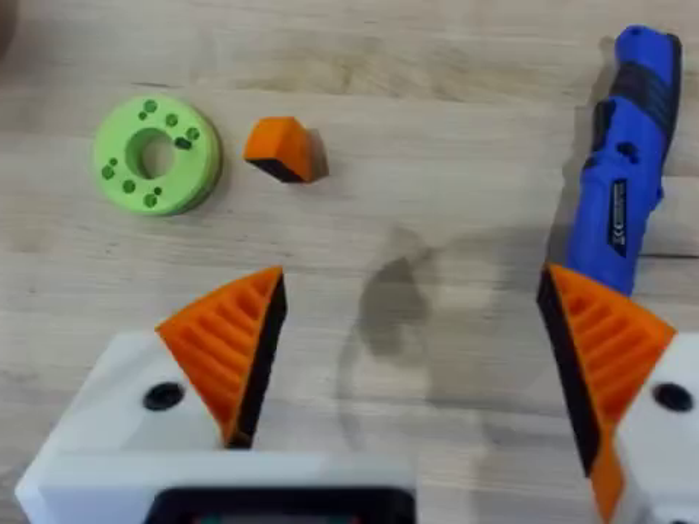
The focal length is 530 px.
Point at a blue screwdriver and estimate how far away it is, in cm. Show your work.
Location: (631, 162)
Edge pixels: (591, 150), (663, 167)
Span in the image = sqrt((663 - 591)^2 + (167 - 150)^2) = 74 px
Actual span: about 4.7 cm
Distance from the camera = focal length * actual span / span in the image = 530 * 4.7 / 74 = 33.7 cm
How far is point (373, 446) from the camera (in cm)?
39.2
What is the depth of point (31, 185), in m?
0.41
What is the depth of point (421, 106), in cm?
39.9
